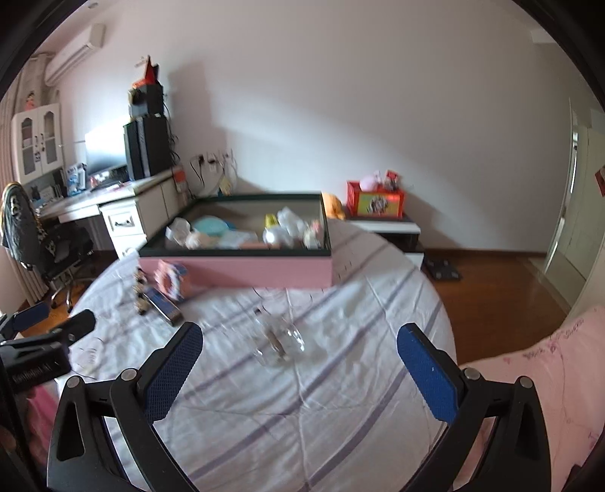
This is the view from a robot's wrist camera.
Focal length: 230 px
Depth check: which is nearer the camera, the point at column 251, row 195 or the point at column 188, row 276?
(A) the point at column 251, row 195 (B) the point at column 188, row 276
B
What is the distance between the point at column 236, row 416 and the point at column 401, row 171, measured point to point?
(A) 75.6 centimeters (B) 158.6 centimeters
B
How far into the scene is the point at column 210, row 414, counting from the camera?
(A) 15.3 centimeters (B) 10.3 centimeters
A
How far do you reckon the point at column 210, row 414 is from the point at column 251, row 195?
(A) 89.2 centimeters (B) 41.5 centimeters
B
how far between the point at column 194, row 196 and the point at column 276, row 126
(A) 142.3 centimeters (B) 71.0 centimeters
B
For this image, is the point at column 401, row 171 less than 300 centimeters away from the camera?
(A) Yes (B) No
A
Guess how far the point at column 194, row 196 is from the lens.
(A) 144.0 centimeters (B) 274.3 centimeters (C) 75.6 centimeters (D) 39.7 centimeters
A
